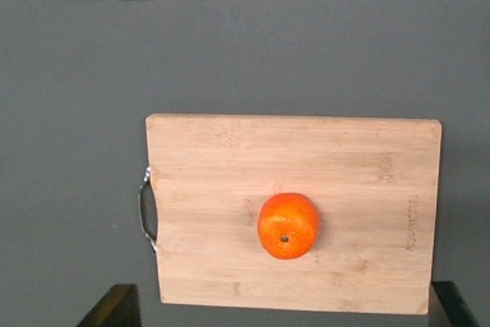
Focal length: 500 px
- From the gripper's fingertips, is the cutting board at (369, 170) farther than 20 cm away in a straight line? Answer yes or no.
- Yes
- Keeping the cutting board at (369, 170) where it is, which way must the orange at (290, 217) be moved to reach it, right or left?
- Right
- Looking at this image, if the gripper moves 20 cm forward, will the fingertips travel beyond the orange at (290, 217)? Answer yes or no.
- No
